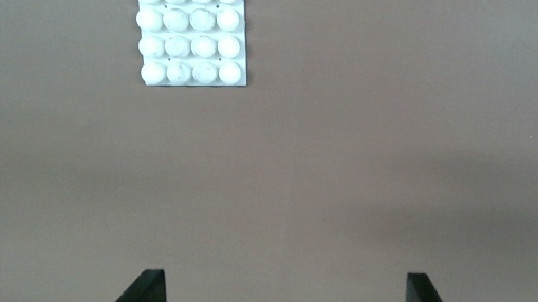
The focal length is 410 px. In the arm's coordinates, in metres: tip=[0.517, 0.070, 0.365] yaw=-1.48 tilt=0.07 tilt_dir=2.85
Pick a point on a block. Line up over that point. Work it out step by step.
Block: pixel (190, 20)
Spot straight below the gripper: (313, 127)
Offset right in the picture ≈ -0.146 m
Offset up in the picture ≈ 0.133 m
Picture right, in the arm's axes = (cos(yaw), sin(yaw)) = (cos(-1.48), sin(-1.48)) = (0.091, -0.996)
Picture up, in the arm's axes = (-sin(yaw), cos(yaw)) = (0.996, 0.091)
Move = offset right × picture right + offset up × picture up = -0.146 × (0.091, -0.996) + 0.133 × (0.996, 0.091) = (0.119, 0.158) m
New position = tip + move = (0.517, 0.070) + (0.119, 0.158) = (0.636, 0.228) m
Length of the move = √(0.119² + 0.158²) = 0.198 m
Lined up already (within 0.02 m)? 0.198 ≥ 0.02, so no
